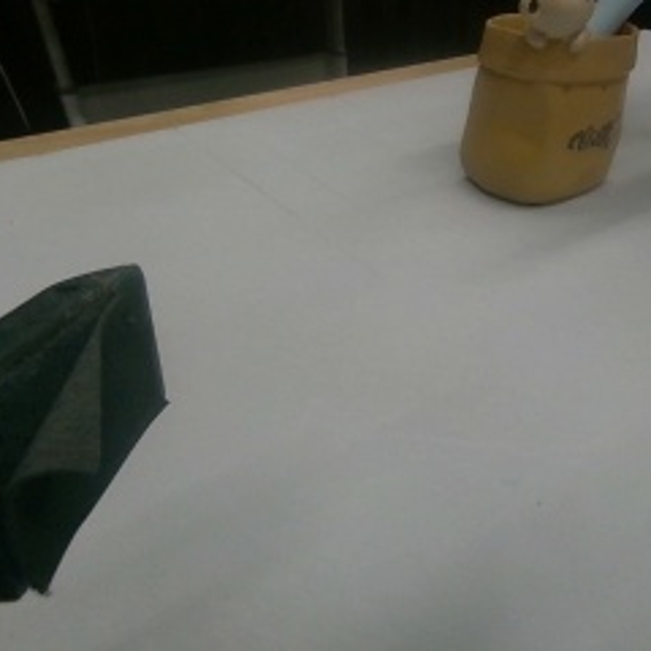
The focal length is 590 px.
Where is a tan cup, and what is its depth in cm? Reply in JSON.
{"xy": [543, 117], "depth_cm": 27.1}
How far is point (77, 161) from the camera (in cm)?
33.0
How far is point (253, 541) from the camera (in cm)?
14.6
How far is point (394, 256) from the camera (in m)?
0.258
